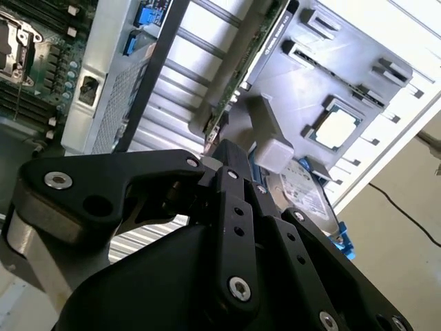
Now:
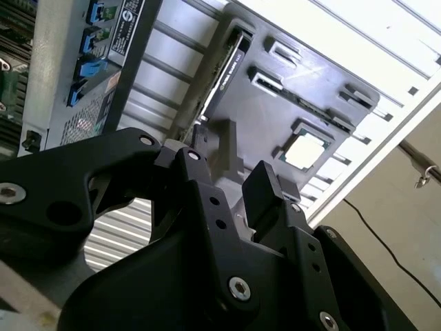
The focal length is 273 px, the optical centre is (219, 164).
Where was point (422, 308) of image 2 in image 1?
[426, 313]
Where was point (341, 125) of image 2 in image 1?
[375, 100]
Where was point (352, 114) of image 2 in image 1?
[384, 89]
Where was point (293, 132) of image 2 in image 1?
[326, 108]
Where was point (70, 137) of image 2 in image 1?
[114, 98]
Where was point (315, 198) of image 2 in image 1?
[341, 182]
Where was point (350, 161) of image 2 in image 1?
[378, 141]
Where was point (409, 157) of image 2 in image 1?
[427, 145]
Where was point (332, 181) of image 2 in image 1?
[359, 162]
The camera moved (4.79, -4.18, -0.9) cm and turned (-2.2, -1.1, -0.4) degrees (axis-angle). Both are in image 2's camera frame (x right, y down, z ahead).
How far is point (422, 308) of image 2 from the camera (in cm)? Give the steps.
Same point in image 1: (426, 313)
Lens distortion: small
With the camera's turn undone = (426, 313) rotated by (2.2, 1.1, 0.4) degrees = (429, 303)
Disparity in x = 429 - 422 = 7 px, too small to triangulate
Depth by eye ≈ 216.7 cm
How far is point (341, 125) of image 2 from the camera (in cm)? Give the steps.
Same point in image 1: (375, 100)
Lens distortion: small
With the camera's turn undone = (375, 100) rotated by (2.2, 1.1, 0.4) degrees = (384, 89)
Disparity in x = 384 - 341 = 43 px
Pixels from centre = 384 - 219 = 165 px
Depth = (focal length · move right - pixels from centre · move ahead) / disparity = (273 · 4.79 - 165 · (-0.9)) / 43 = (1307.67 - (-148.5)) / 43 = 1456.17 / 43 = 33.9 cm
